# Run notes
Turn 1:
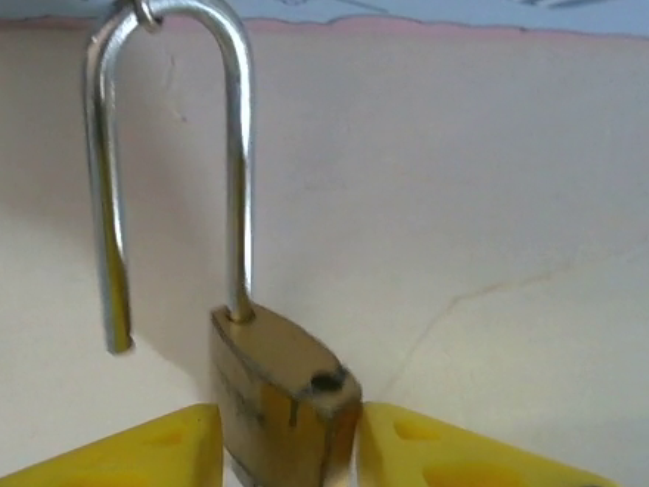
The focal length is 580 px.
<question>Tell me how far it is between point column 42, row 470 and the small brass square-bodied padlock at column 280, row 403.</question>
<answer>around 3.5 cm</answer>
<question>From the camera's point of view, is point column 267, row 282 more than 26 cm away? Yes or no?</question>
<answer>no</answer>
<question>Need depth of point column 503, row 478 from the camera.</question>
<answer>around 7.3 cm</answer>
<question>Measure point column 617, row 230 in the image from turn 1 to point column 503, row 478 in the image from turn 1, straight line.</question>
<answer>around 4.7 cm</answer>
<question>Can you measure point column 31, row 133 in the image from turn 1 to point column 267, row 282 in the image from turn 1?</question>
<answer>around 6.6 cm</answer>
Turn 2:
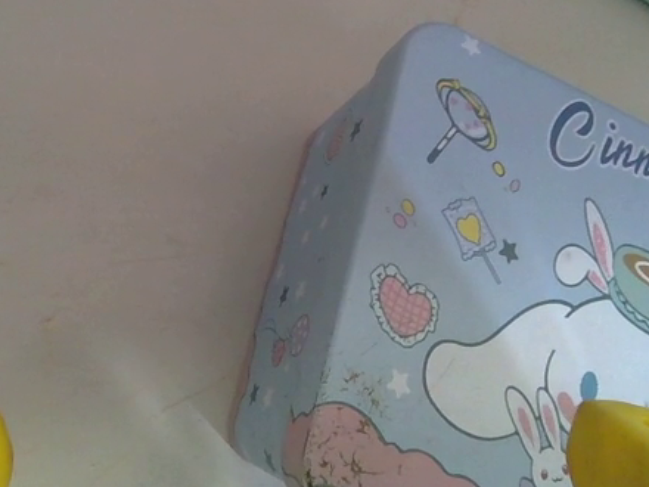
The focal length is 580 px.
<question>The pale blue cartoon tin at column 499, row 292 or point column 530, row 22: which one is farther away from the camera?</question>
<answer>point column 530, row 22</answer>
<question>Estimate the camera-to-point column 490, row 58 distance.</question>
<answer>around 16.0 cm</answer>
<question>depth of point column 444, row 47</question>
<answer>around 15.5 cm</answer>
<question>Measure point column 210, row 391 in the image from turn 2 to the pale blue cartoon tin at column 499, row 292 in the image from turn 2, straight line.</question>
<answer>around 9.7 cm</answer>
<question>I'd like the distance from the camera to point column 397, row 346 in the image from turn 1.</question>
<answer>around 11.0 cm</answer>
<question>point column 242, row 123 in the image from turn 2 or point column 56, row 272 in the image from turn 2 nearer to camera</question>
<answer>point column 56, row 272 in the image from turn 2</answer>
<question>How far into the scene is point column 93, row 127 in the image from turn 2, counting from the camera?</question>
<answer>around 18.7 cm</answer>
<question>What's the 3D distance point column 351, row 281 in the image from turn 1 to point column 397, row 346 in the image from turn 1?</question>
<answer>around 1.5 cm</answer>
